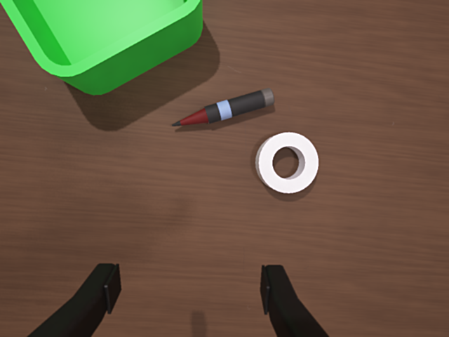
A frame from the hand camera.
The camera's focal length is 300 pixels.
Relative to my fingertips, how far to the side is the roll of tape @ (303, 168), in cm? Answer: Estimate: 9.4 centimetres to the right.
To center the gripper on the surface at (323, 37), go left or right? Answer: From what I can see, right.
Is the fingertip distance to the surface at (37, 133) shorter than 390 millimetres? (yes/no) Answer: Yes
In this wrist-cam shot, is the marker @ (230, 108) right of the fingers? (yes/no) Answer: Yes
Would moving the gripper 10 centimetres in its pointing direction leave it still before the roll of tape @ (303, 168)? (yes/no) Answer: Yes
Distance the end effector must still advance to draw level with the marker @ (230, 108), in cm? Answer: Roughly 16.3 centimetres.
